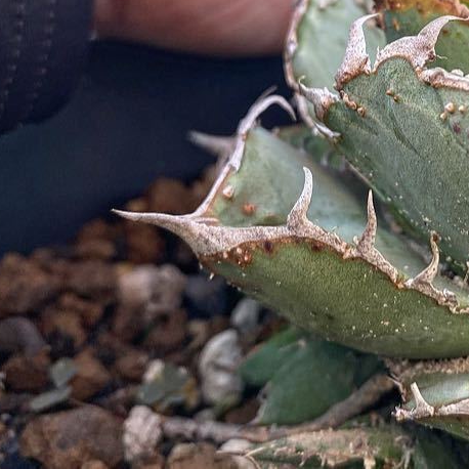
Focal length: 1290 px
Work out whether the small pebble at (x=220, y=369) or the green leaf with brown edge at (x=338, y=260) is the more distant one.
small pebble
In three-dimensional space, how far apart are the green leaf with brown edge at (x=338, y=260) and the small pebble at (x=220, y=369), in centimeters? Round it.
10
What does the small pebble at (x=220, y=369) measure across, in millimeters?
8
